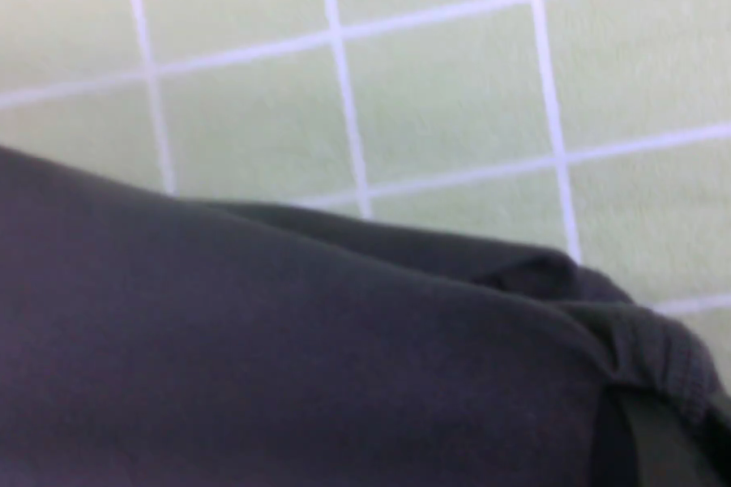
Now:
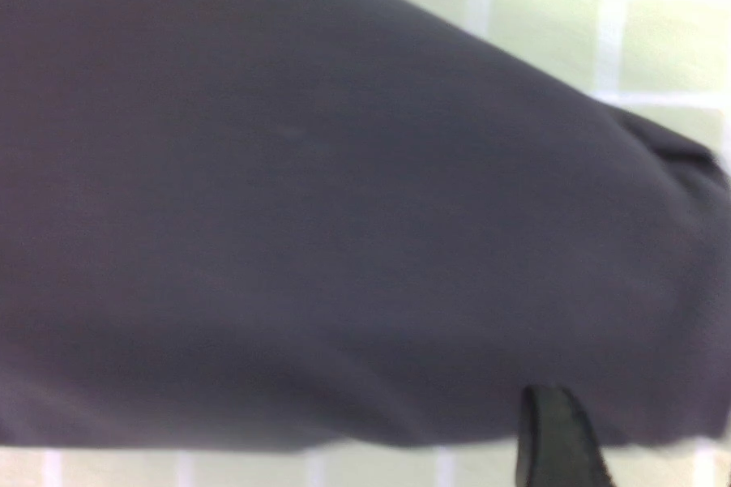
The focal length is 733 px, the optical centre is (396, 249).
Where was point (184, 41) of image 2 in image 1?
out of view
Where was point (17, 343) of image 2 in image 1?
out of view
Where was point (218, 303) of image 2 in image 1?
out of view
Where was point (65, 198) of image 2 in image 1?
out of view
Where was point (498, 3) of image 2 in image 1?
[171, 88]
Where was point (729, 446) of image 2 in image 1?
out of view
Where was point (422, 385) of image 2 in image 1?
out of view
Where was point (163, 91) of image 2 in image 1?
out of view
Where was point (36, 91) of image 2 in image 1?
out of view
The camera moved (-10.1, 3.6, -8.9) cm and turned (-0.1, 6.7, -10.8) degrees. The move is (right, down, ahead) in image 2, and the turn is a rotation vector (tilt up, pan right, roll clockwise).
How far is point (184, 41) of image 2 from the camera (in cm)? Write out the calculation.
Match in image 1: out of view, so can't triangulate
Depth by eye ~ 25.8 cm
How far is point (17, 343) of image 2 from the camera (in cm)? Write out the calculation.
Match in image 1: out of view, so can't triangulate
Depth by eye ~ 26.3 cm
